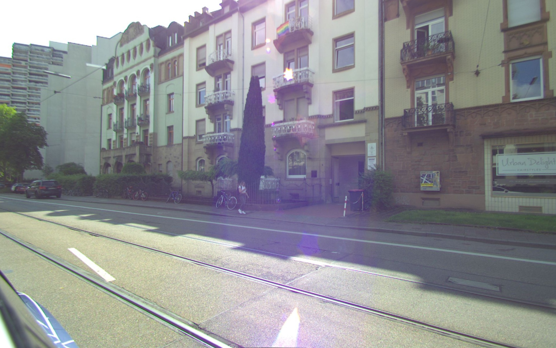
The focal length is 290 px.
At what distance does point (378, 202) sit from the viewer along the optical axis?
581 inches

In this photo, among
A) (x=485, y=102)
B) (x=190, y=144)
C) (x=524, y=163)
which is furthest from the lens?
(x=190, y=144)

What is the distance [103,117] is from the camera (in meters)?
41.4

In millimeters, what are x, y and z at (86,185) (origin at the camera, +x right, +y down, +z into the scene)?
(-19247, 1201, 29720)

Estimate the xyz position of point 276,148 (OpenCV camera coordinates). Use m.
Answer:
(0.23, -1.74, 20.82)

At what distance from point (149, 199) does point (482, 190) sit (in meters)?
21.0

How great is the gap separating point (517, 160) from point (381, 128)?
6516 mm

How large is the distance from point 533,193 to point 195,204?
17.3 m

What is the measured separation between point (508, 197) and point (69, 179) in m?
38.5

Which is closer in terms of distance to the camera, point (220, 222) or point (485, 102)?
point (220, 222)

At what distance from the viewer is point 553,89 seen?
12.7 m

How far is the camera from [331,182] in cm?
1977

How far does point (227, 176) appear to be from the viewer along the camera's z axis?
19.8 meters

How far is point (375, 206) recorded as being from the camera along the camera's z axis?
47.4 feet

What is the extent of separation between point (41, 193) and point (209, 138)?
1603 centimetres

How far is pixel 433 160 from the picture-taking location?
50.7 feet

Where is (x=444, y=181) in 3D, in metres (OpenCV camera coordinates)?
(8.94, 0.42, 15.11)

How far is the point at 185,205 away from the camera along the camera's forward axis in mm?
18465

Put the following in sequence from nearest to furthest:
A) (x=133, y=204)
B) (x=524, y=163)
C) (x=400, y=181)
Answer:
1. (x=524, y=163)
2. (x=400, y=181)
3. (x=133, y=204)

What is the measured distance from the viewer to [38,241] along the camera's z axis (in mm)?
7156

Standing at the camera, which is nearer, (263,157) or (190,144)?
(263,157)

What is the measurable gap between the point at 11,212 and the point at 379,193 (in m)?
18.6

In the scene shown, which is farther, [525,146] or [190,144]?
[190,144]
